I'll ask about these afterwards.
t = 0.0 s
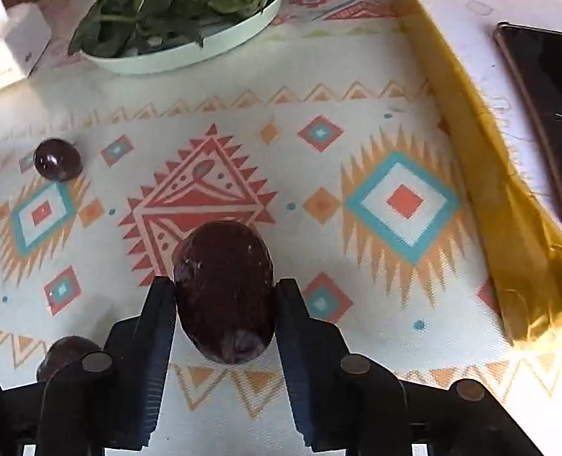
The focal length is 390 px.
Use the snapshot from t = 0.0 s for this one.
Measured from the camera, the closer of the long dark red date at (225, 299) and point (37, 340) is the long dark red date at (225, 299).
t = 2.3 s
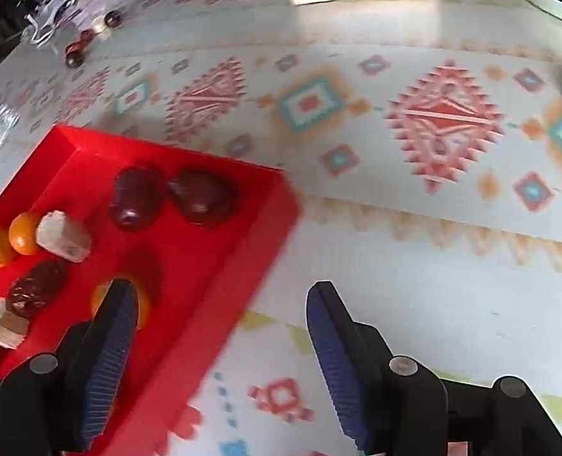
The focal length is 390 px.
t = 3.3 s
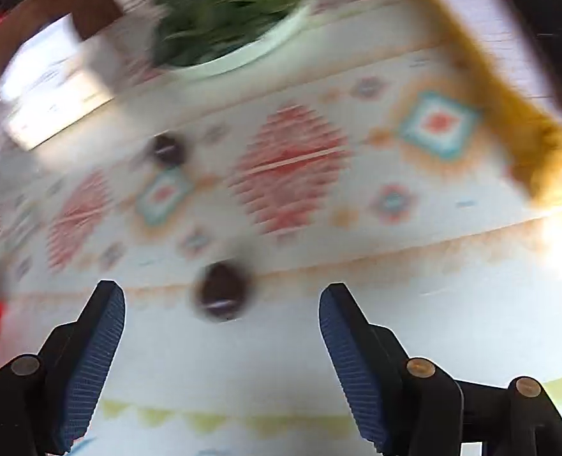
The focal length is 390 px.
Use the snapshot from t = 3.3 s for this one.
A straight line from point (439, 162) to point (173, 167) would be 181mm long.
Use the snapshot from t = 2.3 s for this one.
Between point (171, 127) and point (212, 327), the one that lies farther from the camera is point (171, 127).
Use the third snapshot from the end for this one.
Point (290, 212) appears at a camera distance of 165mm.
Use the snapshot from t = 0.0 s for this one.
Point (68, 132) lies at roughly 224mm from the camera.
